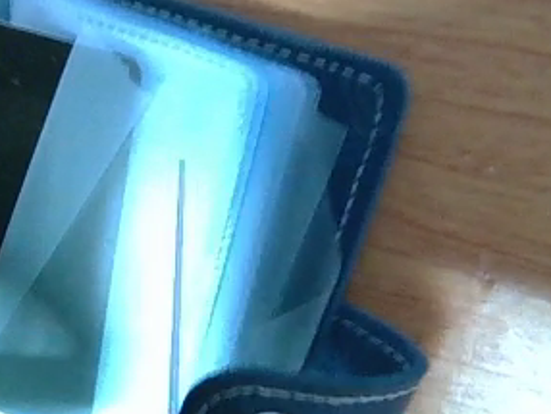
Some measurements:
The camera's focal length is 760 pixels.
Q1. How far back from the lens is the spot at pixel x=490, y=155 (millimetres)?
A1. 116 millimetres

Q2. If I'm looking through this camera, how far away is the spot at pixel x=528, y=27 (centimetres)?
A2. 11.0 centimetres

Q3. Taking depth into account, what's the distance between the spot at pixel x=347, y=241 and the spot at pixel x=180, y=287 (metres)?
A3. 0.030 metres

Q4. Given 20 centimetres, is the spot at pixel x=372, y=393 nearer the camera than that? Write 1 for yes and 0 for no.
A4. 1

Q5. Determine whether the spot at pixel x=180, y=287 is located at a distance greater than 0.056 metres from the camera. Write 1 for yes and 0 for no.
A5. 1

